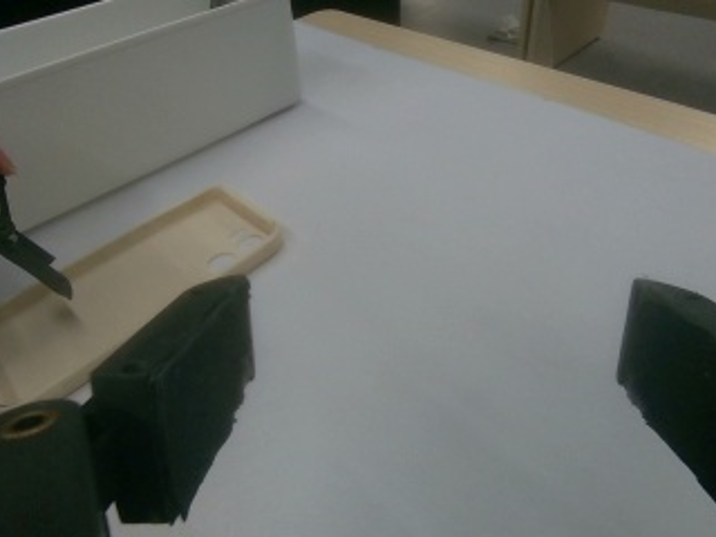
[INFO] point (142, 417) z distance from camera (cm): 7
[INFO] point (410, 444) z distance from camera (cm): 21
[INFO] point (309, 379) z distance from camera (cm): 23
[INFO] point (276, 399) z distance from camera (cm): 23
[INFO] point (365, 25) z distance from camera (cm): 62
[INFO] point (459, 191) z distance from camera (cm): 32
